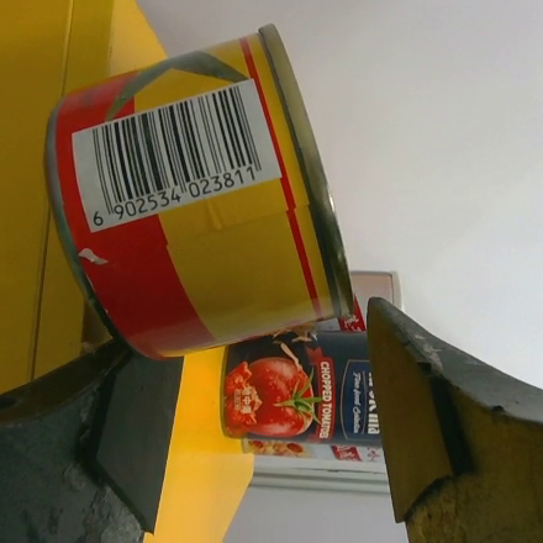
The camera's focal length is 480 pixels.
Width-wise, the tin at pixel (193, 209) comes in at forty-nine millimetres.
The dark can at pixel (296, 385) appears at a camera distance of two hundred eighty-seven millimetres.
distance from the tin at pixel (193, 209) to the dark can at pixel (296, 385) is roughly two hundred twenty-two millimetres
